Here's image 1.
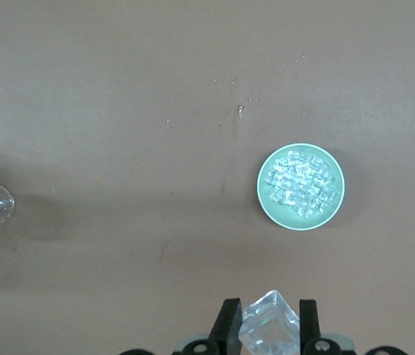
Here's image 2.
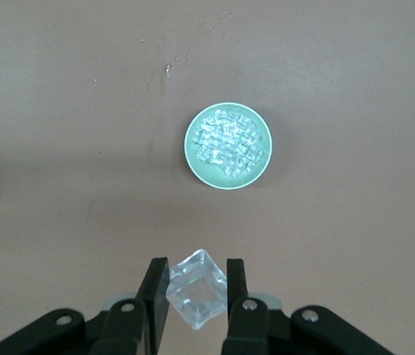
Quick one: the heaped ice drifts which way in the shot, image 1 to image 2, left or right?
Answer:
Left
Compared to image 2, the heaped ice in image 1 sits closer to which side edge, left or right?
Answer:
Right
